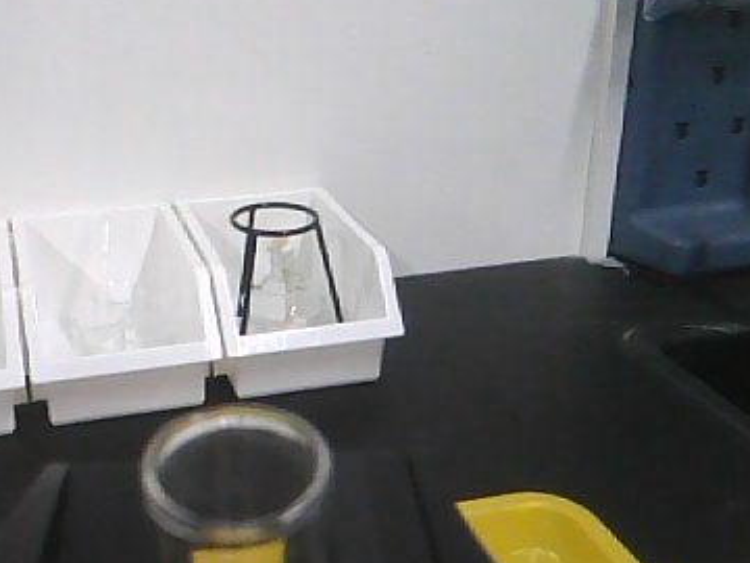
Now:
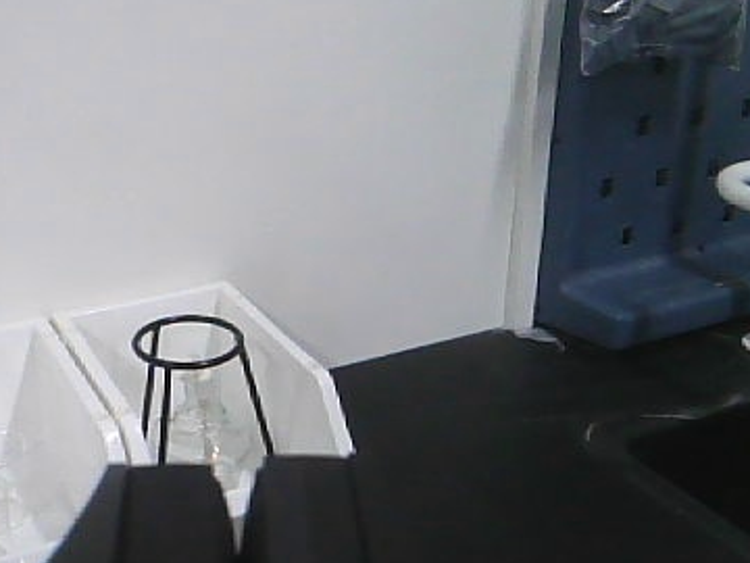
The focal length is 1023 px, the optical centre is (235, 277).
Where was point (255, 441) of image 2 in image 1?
[326, 306]
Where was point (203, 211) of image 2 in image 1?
[304, 125]
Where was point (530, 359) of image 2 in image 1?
[595, 280]
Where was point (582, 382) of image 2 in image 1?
[636, 298]
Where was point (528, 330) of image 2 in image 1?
[600, 258]
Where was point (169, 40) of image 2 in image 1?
out of view
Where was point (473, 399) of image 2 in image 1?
[532, 304]
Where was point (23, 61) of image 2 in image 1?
out of view
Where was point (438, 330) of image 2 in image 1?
[515, 252]
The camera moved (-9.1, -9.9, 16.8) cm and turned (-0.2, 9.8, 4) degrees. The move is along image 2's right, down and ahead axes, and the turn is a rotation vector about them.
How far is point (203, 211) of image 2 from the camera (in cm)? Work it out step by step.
Match in image 1: (304, 125)
Lens distortion: small
Without the rotation = (304, 125) rotated by (0.2, -9.8, -4) degrees = (118, 122)
Shift in y = 122 − 211 = -89 px
Pixels from centre = 122 − 277 = -155 px
Depth = (focal length × move down − pixels from centre × move ahead) / shift = (1023 × (-9.9) − (-155) × 16.8) / (-89) = (-10127.7 − (-2604)) / (-89) = -7523.7 / (-89) = 84.5 cm
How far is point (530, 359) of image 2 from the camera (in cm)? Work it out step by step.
Match in image 1: (595, 280)
Lens distortion: small
Without the rotation = (595, 280) rotated by (0.2, -9.8, -4) degrees = (407, 258)
Shift in x = 407 − 530 = -123 px
Pixels from centre = 407 − 235 = 172 px
Depth = (focal length × move right − pixels from centre × move ahead) / shift = (1023 × (-9.1) − 172 × 16.8) / (-123) = (-9309.3 − 2889.6) / (-123) = -12198.9 / (-123) = 99.2 cm
